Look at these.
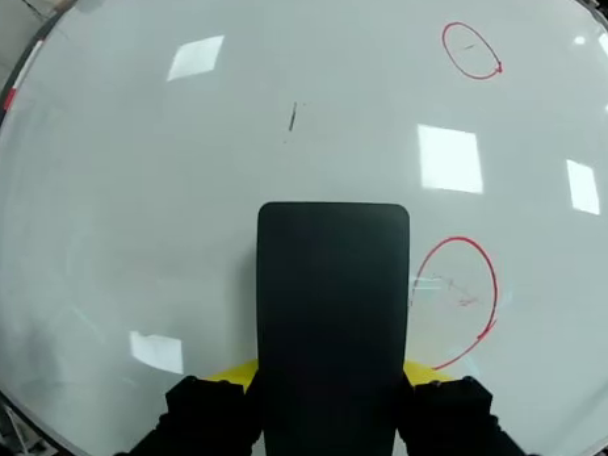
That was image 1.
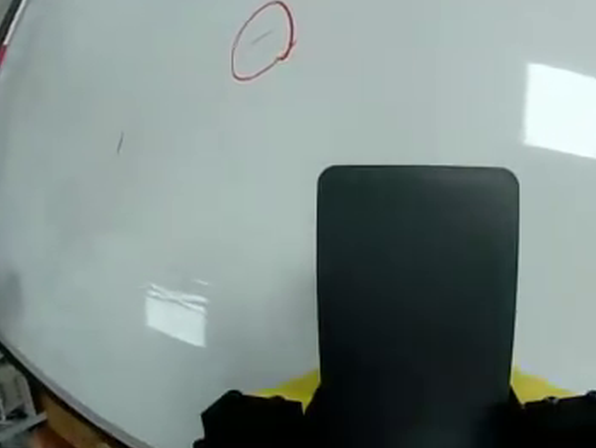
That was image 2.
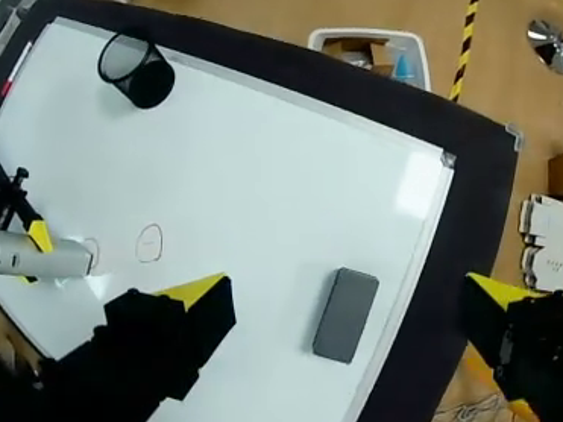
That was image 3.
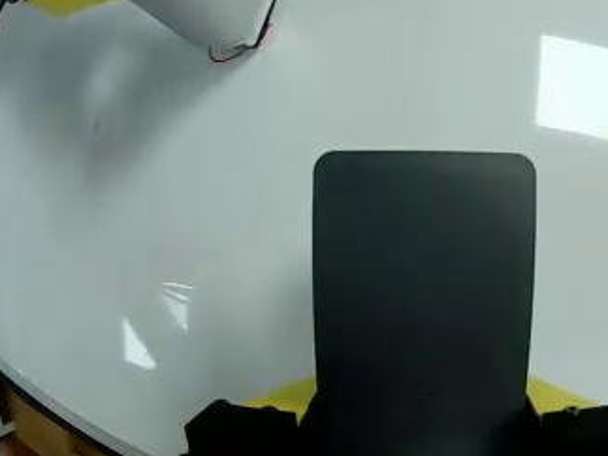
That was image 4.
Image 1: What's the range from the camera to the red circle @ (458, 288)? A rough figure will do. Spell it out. Eleven centimetres
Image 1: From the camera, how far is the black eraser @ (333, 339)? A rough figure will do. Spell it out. Eight centimetres
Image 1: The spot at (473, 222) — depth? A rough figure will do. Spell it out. Eleven centimetres
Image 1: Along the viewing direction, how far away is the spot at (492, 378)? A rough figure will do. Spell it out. Ten centimetres
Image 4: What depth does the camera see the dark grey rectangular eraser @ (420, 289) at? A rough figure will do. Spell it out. Eight centimetres
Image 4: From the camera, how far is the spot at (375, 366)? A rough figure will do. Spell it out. Nine centimetres
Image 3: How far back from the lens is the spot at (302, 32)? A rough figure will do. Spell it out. One hundred twenty-eight centimetres
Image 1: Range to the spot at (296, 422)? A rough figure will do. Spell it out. Eight centimetres
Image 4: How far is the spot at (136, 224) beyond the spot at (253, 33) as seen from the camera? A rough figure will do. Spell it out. Four centimetres
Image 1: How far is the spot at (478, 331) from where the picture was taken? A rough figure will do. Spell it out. Eleven centimetres
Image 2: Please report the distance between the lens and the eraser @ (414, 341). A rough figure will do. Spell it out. Eight centimetres
